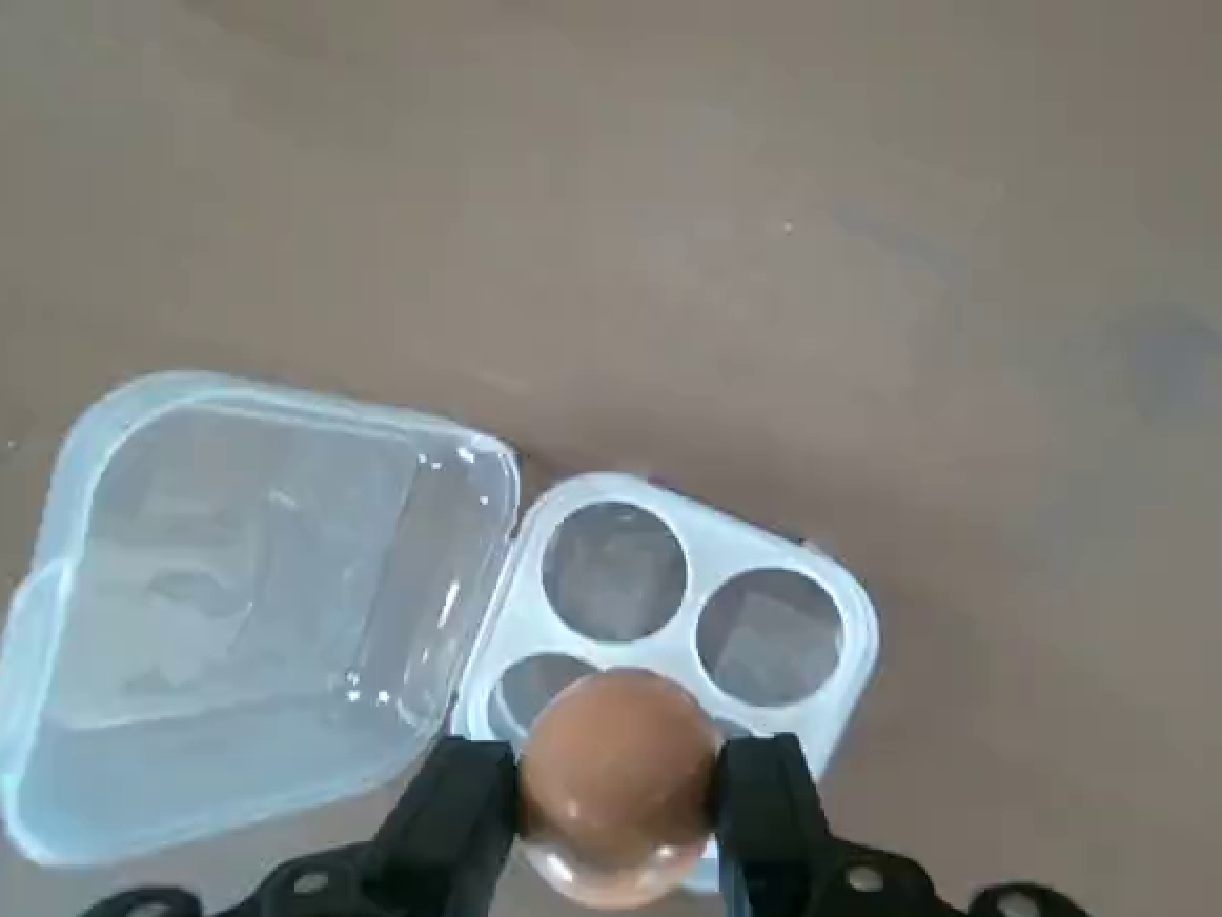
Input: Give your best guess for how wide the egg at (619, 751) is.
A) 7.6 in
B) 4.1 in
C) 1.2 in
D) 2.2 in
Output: C
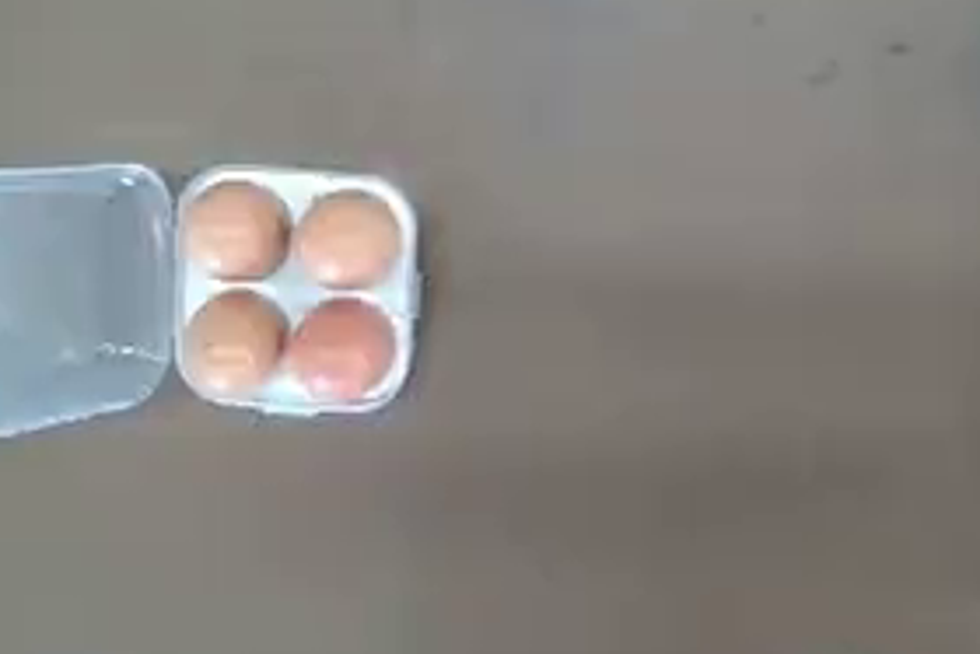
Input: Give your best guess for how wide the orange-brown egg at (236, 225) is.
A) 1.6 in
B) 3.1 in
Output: A
